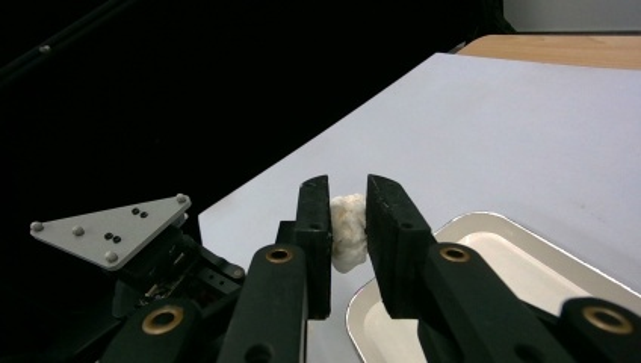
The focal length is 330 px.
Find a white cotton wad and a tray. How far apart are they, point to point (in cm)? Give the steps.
White cotton wad: pixel (345, 206), depth ~ 9.7 cm
Tray: pixel (546, 276), depth ~ 22.1 cm
Difference across the image ~ 15.7 cm
Depth difference = 22.1 - 9.7 = 12.4 cm
Total distance = sqrt(difference across the image**2 + depth difference**2) = sqrt(15.7**2 + 12.4**2) = 20.0 cm
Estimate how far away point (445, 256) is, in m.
0.067
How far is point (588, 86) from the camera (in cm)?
33.8
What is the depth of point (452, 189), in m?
0.325
